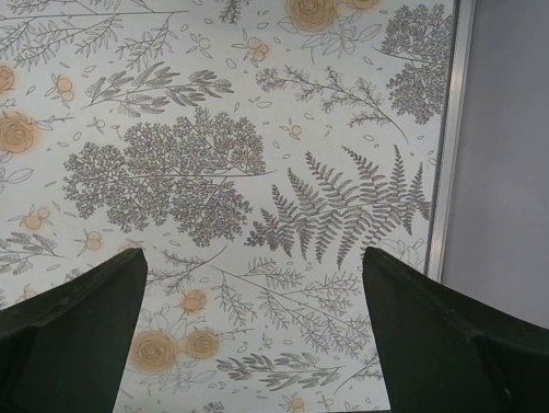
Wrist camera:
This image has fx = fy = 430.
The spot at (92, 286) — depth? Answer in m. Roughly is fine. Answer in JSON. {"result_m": 0.10}
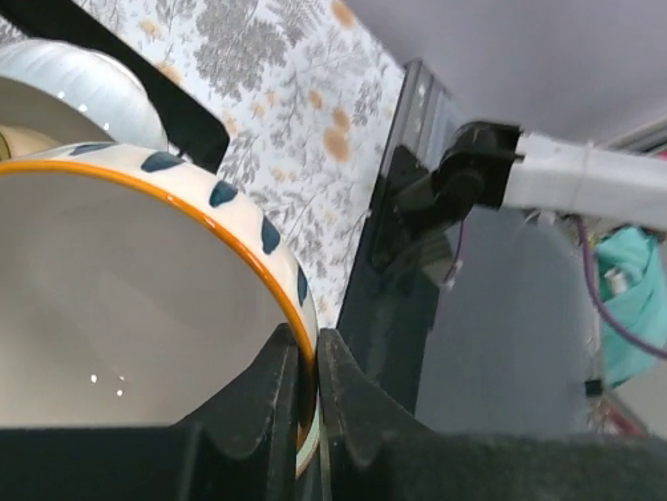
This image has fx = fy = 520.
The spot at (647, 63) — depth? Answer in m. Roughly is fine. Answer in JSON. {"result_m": 0.71}
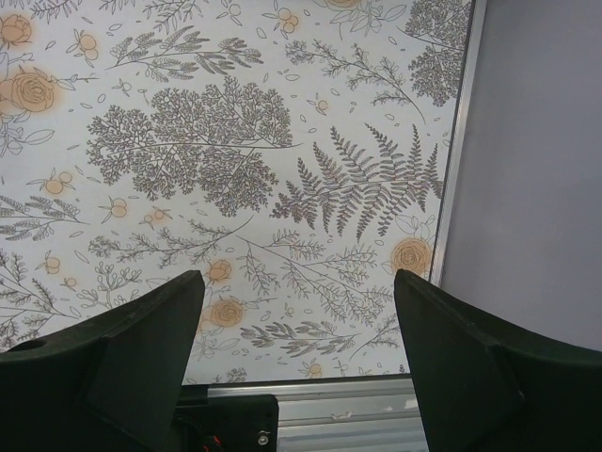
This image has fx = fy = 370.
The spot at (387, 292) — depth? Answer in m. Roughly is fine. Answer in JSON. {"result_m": 0.35}
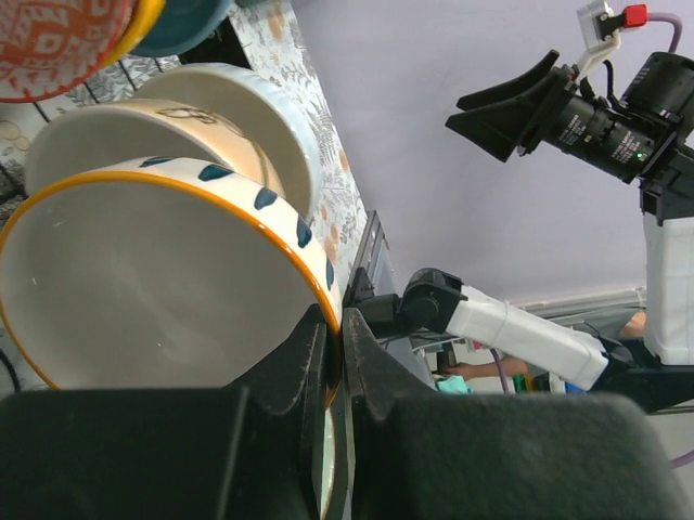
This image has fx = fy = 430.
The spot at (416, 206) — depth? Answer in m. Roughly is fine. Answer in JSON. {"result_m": 0.82}
